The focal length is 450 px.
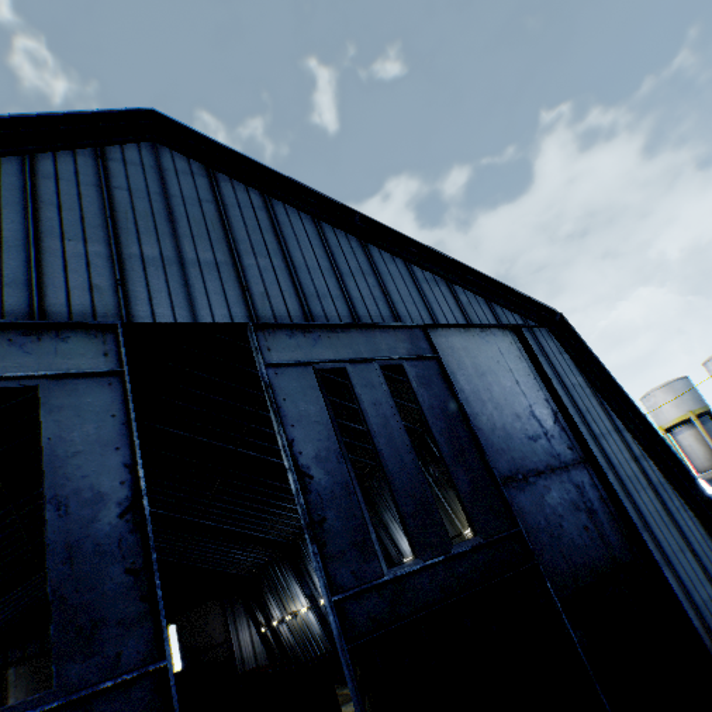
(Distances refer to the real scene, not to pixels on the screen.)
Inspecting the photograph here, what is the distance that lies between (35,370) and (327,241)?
7.44 m

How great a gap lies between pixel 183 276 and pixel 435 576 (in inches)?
303

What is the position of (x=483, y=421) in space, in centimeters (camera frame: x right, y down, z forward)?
(315, 162, 1086)

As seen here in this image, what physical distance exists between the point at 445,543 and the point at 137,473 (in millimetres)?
5509

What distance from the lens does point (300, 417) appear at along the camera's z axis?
8582 millimetres

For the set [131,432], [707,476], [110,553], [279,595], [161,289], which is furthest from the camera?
[279,595]

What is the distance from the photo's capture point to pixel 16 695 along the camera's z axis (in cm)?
3689

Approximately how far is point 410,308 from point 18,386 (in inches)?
337

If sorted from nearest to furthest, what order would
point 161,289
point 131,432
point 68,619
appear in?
point 68,619 → point 131,432 → point 161,289

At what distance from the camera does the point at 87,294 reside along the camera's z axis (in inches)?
332

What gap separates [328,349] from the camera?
9.89 meters

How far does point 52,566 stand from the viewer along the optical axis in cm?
575

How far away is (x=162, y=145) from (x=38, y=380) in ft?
23.8

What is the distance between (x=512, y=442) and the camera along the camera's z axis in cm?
1087

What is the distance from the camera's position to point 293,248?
11.6 meters

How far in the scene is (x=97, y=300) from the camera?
8462 millimetres

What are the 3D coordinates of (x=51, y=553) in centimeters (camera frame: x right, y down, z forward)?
(-394, 258, 582)

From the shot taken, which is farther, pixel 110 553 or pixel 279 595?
pixel 279 595

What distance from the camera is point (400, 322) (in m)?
11.3

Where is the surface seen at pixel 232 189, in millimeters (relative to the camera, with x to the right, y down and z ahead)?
(-3085, -4184, 11928)

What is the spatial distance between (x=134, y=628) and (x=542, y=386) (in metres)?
11.2

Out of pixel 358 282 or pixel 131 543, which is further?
pixel 358 282
